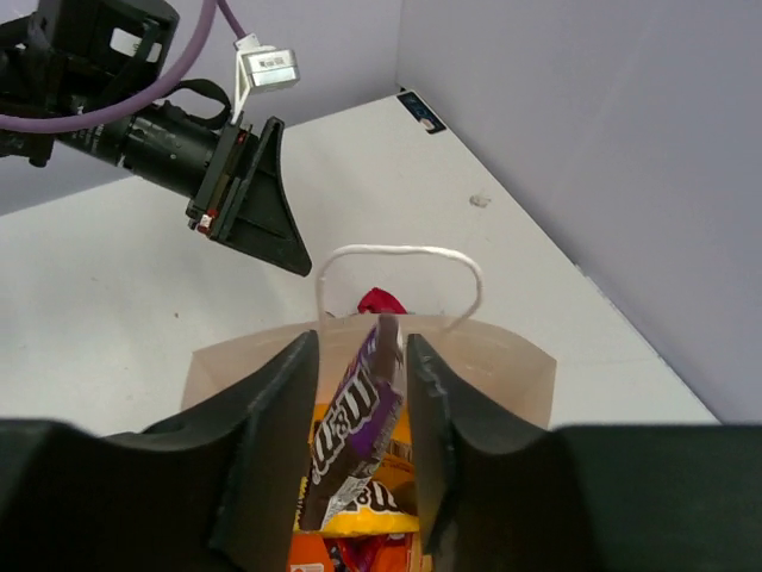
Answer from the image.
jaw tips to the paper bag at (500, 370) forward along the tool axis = 6.9 cm
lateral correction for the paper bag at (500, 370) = Right: 8.2 cm
